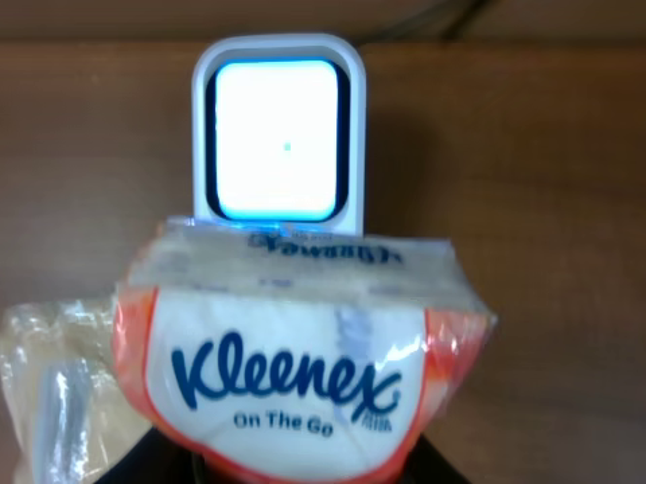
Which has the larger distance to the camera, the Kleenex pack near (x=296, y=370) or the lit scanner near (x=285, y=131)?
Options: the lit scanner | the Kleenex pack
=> the lit scanner
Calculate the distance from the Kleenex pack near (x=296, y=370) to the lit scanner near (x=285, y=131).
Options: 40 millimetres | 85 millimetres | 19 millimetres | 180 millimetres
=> 180 millimetres
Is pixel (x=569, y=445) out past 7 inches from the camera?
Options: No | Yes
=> Yes
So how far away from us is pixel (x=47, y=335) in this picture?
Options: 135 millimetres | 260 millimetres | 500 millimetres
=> 260 millimetres
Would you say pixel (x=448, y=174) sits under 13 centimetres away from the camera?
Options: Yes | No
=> No
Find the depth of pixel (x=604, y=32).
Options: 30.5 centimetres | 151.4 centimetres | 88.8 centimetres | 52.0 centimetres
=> 30.5 centimetres
